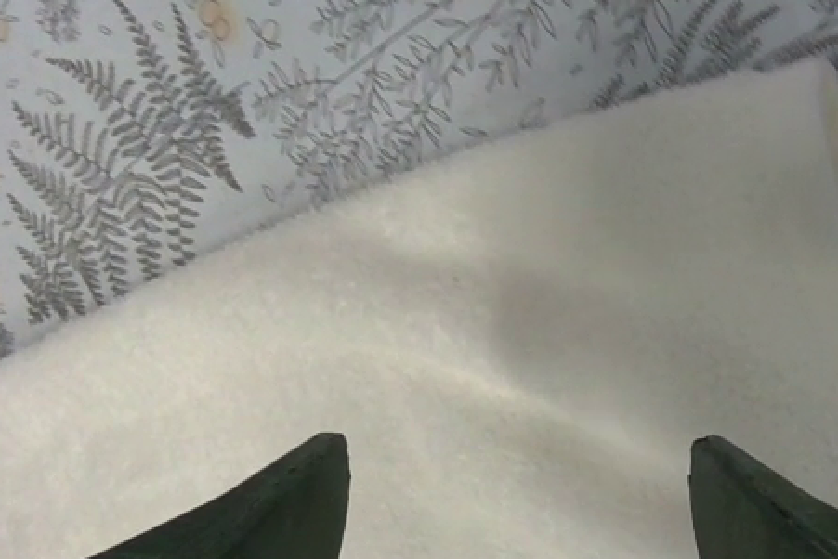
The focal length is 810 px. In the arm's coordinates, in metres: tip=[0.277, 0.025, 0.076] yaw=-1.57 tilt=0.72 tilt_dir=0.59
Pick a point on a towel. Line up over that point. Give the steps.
Towel: pixel (599, 294)
Spot straight below the gripper: (645, 342)
Error right in the image ≈ -0.013 m
Error up in the image ≈ 0.012 m
Image right, in the arm's axes = (cos(yaw), sin(yaw)) = (cos(-1.57), sin(-1.57)) = (0.001, -1.000)
Image up, in the arm's axes = (-sin(yaw), cos(yaw)) = (1.000, 0.001)
Move = error right * image right + error up * image up = -0.013 * (0.001, -1.000) + 0.012 * (1.000, 0.001) = (0.012, 0.013) m
New position = tip + move = (0.277, 0.025) + (0.012, 0.013) = (0.289, 0.038) m
Length of the move = sqrt(0.012^2 + 0.013^2) = 0.018 m
Lined up before the move (within 0.02 m)? 0.018 < 0.02, so yes
